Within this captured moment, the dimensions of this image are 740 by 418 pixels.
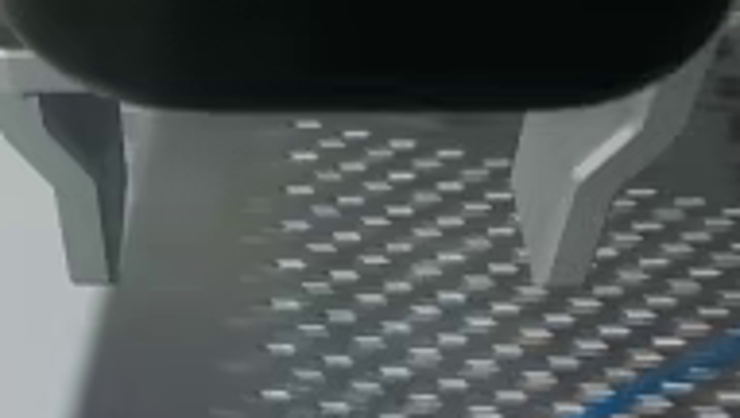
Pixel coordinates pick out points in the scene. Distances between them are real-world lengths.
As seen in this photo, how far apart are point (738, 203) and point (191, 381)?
0.831 ft

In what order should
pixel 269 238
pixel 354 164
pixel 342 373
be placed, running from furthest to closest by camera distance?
pixel 354 164 > pixel 269 238 > pixel 342 373

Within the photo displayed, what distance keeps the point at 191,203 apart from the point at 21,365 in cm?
9.6

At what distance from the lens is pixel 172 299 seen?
41.1cm

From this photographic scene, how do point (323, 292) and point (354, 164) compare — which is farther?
point (354, 164)

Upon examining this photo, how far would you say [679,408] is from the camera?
42.7cm

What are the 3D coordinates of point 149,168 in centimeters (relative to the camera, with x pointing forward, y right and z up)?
(45.3, -8.6, 1.6)

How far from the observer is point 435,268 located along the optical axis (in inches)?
17.67

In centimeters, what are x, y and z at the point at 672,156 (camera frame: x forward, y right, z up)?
(52.7, 12.9, 2.3)

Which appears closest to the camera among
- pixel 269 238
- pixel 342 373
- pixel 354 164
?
pixel 342 373

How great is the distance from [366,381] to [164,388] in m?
0.069

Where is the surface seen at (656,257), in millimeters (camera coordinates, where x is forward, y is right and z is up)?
(480, 112, -19)

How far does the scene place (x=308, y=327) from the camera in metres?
0.416

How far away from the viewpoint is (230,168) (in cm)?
46.3

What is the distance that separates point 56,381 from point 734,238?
28.0 cm

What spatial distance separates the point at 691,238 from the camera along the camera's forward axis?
1.619 feet

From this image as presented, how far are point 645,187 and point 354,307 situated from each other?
15.2 cm

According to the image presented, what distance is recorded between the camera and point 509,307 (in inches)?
17.47

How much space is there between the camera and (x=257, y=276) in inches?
16.82

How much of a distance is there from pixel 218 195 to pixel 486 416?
131mm

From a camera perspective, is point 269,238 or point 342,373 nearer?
point 342,373

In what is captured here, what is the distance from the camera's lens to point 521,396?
1.362ft
